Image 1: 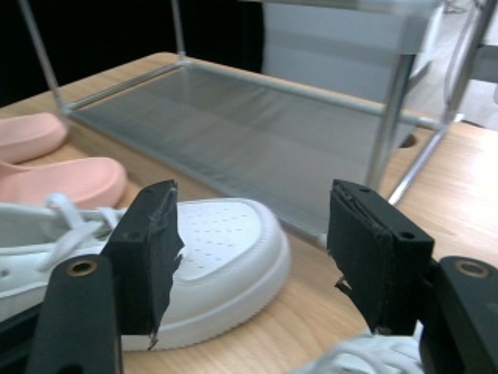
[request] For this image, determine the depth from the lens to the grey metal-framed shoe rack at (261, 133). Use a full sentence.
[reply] Relative to the camera, the grey metal-framed shoe rack at (261, 133) sits at a depth of 44.0 centimeters.
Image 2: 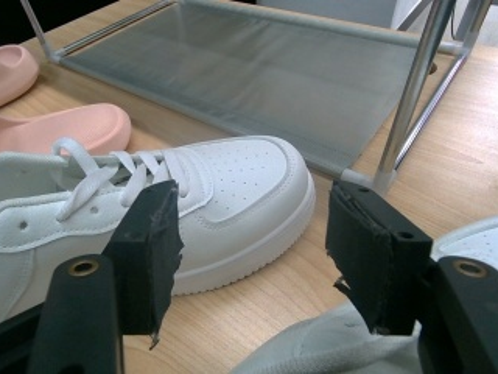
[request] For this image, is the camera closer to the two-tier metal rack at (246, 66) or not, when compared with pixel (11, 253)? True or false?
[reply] false
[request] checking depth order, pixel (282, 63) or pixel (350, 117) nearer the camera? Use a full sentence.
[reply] Between pixel (350, 117) and pixel (282, 63), the nearer to the camera turns out to be pixel (350, 117).
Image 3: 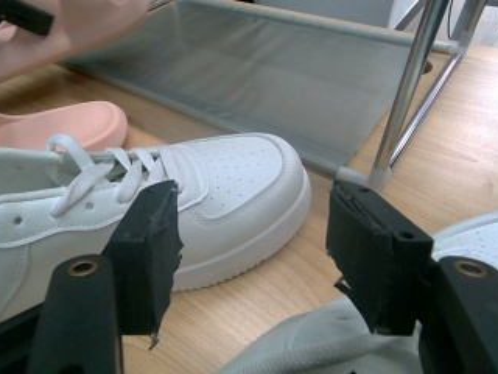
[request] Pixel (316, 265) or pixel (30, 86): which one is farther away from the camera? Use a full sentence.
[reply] Of pixel (316, 265) and pixel (30, 86), the one sitting further away is pixel (30, 86).
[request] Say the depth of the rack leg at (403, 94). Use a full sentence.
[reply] The depth at the rack leg at (403, 94) is 20.9 centimeters.
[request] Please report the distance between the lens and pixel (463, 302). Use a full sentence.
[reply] Seen from the camera, pixel (463, 302) lies at a depth of 6.0 centimeters.
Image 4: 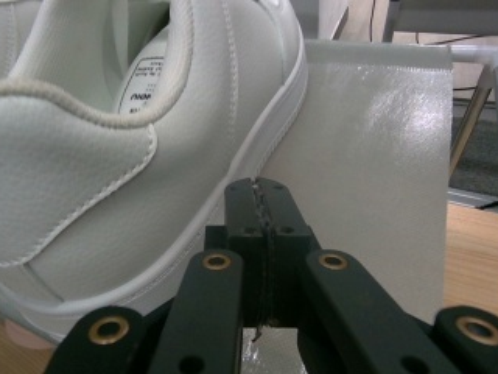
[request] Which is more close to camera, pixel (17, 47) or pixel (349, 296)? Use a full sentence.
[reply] When pixel (17, 47) and pixel (349, 296) are compared by distance to the camera, the closer is pixel (349, 296).
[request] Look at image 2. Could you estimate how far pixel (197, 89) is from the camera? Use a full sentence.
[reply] From where the picture was taken, pixel (197, 89) is about 39.0 centimeters away.
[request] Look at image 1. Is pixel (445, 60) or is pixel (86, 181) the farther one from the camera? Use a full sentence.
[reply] Of pixel (445, 60) and pixel (86, 181), the more remote from the camera is pixel (445, 60).
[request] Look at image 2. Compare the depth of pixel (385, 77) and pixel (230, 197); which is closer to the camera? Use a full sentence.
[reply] Comparing pixel (385, 77) with pixel (230, 197), the nearer to the camera is pixel (230, 197).
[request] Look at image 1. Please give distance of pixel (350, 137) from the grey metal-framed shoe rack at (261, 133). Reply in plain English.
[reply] Straight-line distance, pixel (350, 137) to the grey metal-framed shoe rack at (261, 133): 11.0 centimeters.
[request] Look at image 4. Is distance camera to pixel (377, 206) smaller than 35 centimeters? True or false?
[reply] true
